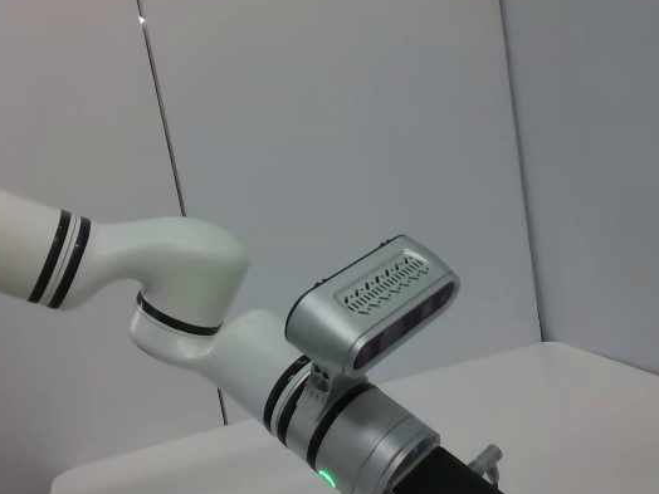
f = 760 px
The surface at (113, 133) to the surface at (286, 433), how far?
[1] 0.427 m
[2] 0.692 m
[1]
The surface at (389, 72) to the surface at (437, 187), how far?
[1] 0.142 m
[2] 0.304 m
[1]
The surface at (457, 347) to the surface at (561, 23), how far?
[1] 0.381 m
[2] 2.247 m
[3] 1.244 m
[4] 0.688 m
[1]
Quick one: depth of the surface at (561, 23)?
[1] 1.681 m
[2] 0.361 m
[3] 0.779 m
[3]
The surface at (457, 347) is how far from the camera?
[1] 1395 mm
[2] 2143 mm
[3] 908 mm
[3]
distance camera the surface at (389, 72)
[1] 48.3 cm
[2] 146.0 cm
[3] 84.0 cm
[3]
